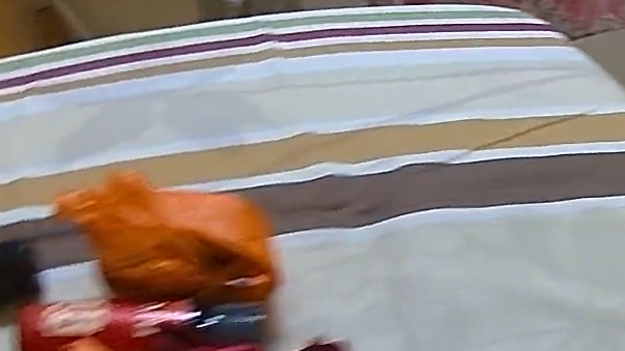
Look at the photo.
Prompt: Estimate the orange plastic bag near column 162, row 242's real width, not how big it looks in the image.
Response: 3.3 centimetres.

Prompt: The orange plastic bag near column 162, row 242 — real length?
Response: 5.4 centimetres.

Prompt: Please estimate how far the orange plastic bag near column 162, row 242 lies from the red bottle near column 126, row 326.
Response: 2.6 centimetres.

